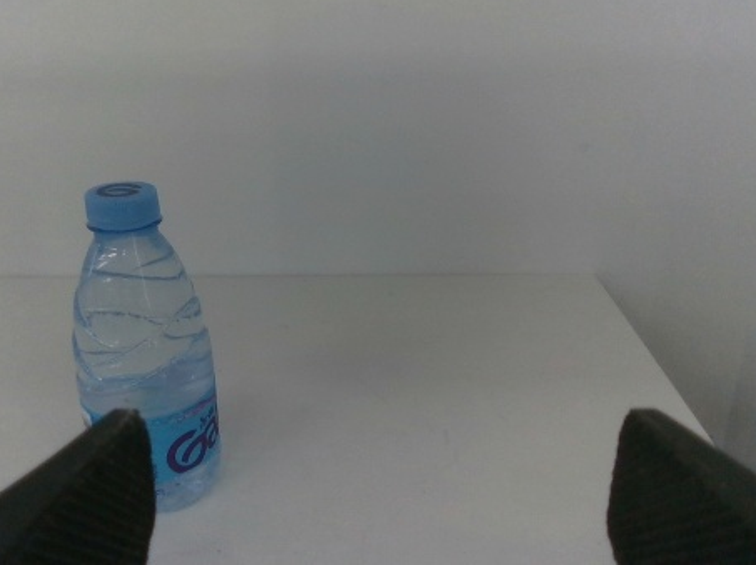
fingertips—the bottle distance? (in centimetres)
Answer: 24.4 centimetres
